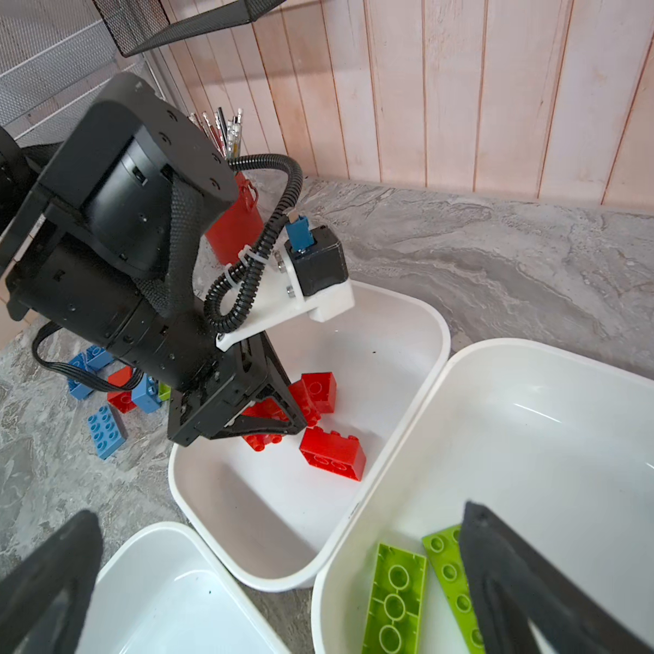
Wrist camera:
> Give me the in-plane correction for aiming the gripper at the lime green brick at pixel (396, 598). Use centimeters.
That's 8 centimeters to the right and 17 centimeters down.
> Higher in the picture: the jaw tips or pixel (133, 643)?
The jaw tips are higher in the picture.
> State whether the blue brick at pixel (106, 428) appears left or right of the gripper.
Left, no doubt.
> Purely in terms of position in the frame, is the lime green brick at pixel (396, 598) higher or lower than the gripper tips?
In the frame, the lime green brick at pixel (396, 598) appears lower than the gripper tips.
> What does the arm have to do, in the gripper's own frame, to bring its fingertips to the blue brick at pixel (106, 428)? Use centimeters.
Using the gripper's own axes, the move from the fingertips to the blue brick at pixel (106, 428) is 20 centimeters to the left, 22 centimeters down and 28 centimeters forward.
